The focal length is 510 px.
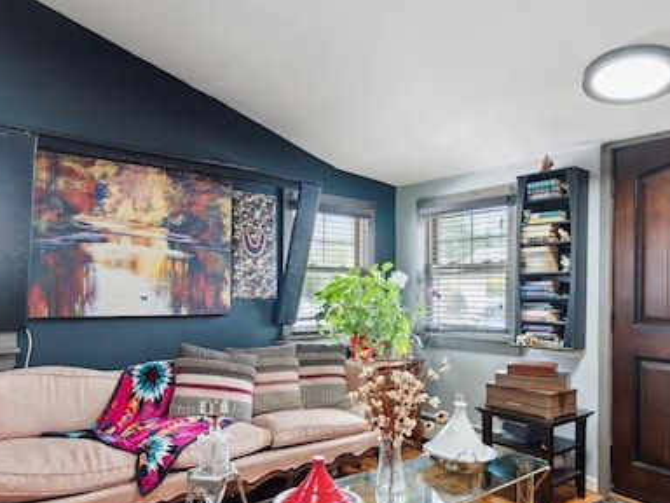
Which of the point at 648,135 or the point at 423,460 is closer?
the point at 423,460

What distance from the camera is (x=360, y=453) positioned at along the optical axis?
2.90m

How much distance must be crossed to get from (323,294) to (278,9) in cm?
185

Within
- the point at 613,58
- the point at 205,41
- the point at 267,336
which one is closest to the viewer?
the point at 613,58

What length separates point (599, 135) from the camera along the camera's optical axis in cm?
313

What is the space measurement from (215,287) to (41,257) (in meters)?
1.04

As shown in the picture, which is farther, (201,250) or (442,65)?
(201,250)

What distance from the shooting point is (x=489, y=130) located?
3294 mm

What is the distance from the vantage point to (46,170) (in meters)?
2.70

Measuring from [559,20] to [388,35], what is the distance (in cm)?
76

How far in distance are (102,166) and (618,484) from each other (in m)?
3.57

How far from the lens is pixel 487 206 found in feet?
12.7

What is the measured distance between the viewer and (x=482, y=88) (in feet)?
9.48

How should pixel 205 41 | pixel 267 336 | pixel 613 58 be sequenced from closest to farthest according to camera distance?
pixel 613 58 < pixel 205 41 < pixel 267 336

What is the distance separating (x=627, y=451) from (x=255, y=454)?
2189mm

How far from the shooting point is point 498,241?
12.5ft

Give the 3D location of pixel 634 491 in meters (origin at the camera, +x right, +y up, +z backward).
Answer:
(1.74, -1.41, -2.97)

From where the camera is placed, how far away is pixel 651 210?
119 inches

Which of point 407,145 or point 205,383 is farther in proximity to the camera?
point 407,145

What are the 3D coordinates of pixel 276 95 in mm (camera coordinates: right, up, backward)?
(-377, 971, -3245)

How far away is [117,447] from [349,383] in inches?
64.1

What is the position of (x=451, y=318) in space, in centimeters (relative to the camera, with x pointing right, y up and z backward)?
(91, -54, -405)

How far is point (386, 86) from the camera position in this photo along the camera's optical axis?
302 centimetres
